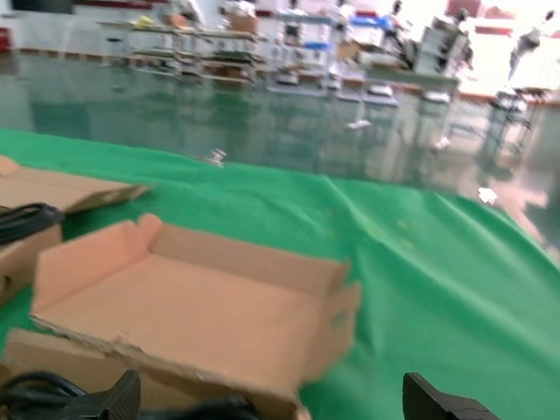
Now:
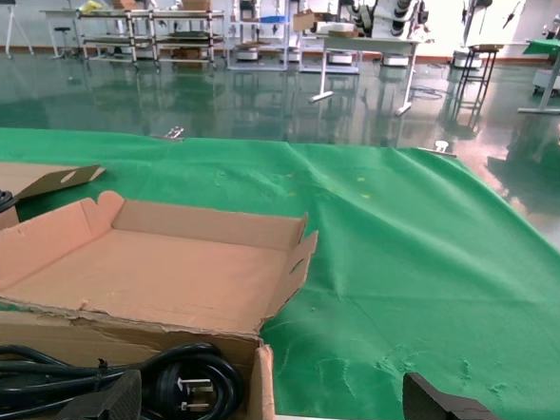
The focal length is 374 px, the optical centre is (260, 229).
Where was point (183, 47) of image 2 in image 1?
[226, 65]
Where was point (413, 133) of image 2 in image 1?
[447, 169]
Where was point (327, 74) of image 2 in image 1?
[365, 104]
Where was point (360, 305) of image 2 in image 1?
[399, 367]
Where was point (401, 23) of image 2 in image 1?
[445, 59]
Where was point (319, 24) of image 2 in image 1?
[362, 54]
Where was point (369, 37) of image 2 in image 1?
[411, 71]
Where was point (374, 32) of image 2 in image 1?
[416, 67]
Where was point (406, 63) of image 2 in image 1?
[447, 99]
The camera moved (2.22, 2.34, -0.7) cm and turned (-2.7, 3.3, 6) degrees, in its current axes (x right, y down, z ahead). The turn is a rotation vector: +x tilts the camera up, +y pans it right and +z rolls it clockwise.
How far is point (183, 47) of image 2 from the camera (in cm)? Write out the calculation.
Same point in image 1: (226, 65)
Lens distortion: small
Without the rotation = (226, 65) rotated by (2.7, -3.3, -6) degrees = (185, 48)
Parallax in x = 185 - 183 = 2 px, too small to triangulate
Depth by eye: about 491.5 cm
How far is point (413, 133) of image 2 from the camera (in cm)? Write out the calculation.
Same point in image 1: (447, 169)
Lens distortion: small
Without the rotation = (447, 169) rotated by (2.7, -3.3, -6) degrees = (414, 135)
Parallax in y = 135 - 133 = 2 px, too small to triangulate
Depth by eye: about 284.8 cm
